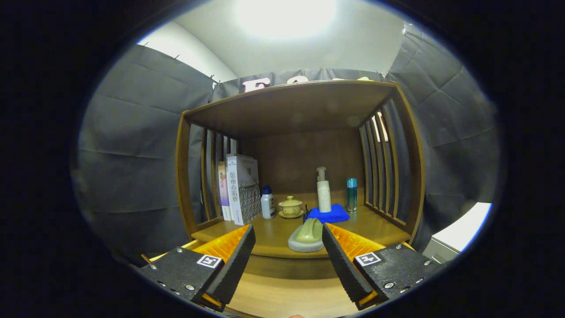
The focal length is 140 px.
does point (324, 145) sit closer to the lens than the saucer at (291, 217) does
(yes/no)
No

What's the distance from my viewpoint to the white pump bottle at (323, 194) (millimeters)?
Roughly 469 mm

Need to know if the countertop at (273, 236) is further from the camera than the blue cloth at (329, 214). (yes/no)
No

does the small white bottle at (267, 203) sit closer to the lens than the wooden cabinet at (291, 106) does
(yes/no)
No

